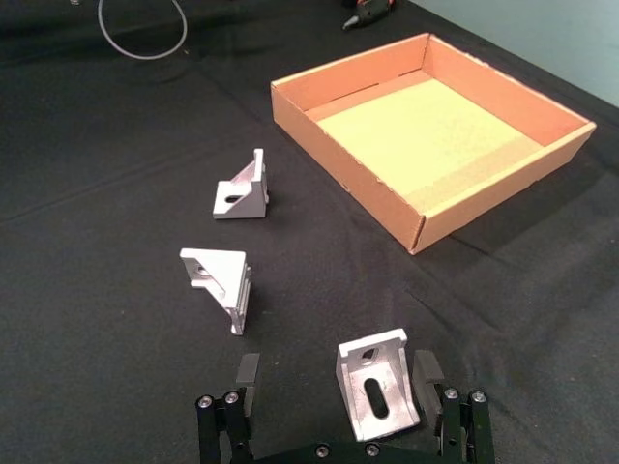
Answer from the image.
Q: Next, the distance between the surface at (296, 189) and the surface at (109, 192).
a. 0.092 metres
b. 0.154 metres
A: b.
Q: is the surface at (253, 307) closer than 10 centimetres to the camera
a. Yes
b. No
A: b.
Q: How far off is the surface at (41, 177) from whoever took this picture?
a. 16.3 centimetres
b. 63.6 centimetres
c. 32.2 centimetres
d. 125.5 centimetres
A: c.
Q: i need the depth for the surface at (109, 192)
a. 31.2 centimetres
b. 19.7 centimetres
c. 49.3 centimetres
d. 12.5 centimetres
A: a.
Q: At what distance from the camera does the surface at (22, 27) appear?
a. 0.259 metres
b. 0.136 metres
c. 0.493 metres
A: c.
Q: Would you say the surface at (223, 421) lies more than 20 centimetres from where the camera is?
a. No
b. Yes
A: a.
